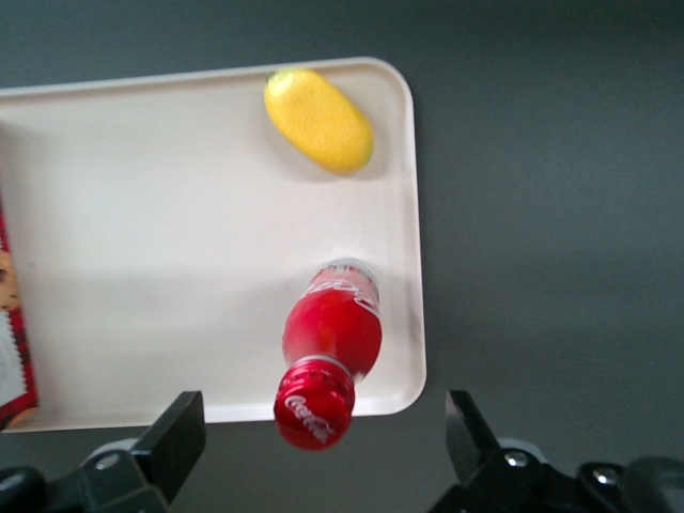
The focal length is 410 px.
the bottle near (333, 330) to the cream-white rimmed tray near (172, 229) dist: 188 millimeters
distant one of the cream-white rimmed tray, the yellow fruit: The cream-white rimmed tray
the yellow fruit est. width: 45 millimeters
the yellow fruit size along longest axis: 82 millimeters
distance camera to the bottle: 189 millimeters
